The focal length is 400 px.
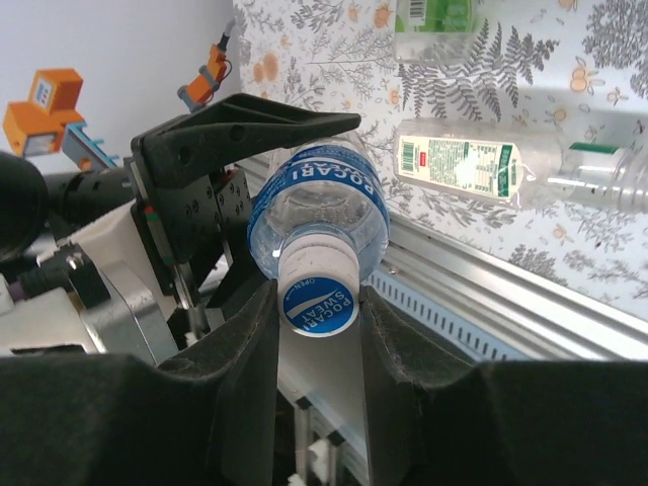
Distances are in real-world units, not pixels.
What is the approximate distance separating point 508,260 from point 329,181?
0.914 ft

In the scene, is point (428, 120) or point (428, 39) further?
point (428, 120)

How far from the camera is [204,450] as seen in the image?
0.051 m

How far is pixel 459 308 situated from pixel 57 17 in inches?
25.95

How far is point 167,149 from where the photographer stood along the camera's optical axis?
0.161m

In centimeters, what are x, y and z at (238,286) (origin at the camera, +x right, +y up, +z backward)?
(-4.7, -2.4, -21.2)

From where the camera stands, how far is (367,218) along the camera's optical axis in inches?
6.60

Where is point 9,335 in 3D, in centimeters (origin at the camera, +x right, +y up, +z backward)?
(-9.7, -2.9, -12.1)

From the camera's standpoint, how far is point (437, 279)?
46.1 centimetres

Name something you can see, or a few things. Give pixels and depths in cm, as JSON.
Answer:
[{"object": "green-labelled bottle", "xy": [435, 18], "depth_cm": 30.6}, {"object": "white bottle cap", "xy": [319, 294], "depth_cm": 13.2}, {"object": "white-labelled bottle", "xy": [466, 162], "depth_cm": 31.4}]

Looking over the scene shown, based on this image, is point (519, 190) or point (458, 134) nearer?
point (519, 190)

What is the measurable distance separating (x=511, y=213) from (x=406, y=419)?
353 mm

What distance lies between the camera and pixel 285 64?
570 mm

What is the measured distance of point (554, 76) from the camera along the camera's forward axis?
0.990 ft

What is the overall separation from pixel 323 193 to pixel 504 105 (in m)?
0.251

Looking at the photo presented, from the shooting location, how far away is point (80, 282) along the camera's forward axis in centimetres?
13.0

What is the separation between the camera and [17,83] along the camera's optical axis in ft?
1.795

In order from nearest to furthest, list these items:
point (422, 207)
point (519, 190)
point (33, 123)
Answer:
point (519, 190)
point (422, 207)
point (33, 123)
